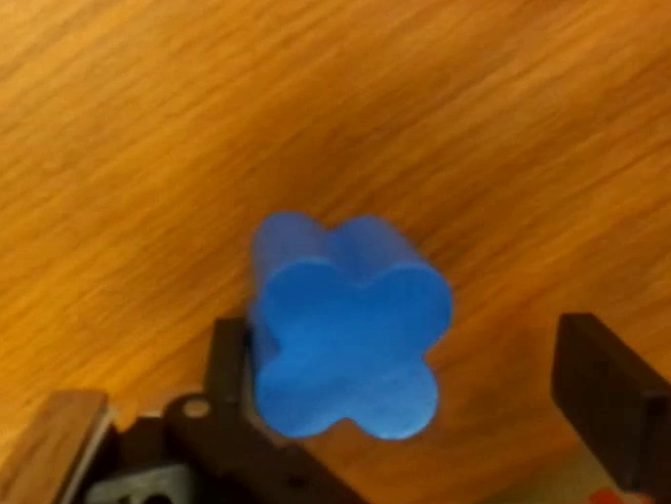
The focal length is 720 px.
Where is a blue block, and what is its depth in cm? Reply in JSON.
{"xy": [350, 345], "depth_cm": 14.0}
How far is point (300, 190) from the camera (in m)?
0.167
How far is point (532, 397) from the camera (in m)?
0.187
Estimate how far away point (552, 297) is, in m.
0.178
